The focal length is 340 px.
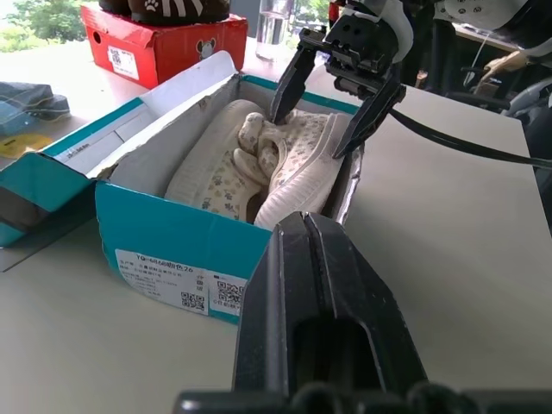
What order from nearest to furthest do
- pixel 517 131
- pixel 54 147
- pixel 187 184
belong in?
pixel 187 184
pixel 54 147
pixel 517 131

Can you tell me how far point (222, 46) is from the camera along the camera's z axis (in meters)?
0.535

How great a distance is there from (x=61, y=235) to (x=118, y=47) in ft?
1.076

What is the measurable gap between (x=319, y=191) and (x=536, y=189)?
0.370 m

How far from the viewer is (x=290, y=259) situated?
66 millimetres

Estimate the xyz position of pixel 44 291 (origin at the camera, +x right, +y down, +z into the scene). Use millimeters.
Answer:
(-149, 52, 218)

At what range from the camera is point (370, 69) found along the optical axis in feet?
0.809

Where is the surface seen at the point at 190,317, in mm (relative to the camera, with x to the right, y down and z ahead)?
(-54, 69, 219)

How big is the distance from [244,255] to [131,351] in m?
0.092

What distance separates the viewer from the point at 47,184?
19.2 cm

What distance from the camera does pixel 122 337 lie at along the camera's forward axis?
0.203 meters

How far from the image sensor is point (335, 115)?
291 mm

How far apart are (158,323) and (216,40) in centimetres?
45.3

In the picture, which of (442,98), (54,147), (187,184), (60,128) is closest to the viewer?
(187,184)

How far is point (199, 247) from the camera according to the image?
181 mm

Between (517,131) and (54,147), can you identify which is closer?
(54,147)

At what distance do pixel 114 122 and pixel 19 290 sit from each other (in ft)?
0.605

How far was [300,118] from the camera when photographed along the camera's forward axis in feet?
0.965

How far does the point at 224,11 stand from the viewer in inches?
20.23

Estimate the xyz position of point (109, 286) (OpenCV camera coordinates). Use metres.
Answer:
(-0.111, 0.051, 0.227)

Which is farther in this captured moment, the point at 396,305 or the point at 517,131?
the point at 517,131

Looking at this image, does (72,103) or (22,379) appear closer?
(22,379)

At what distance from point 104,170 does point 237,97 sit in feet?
0.614
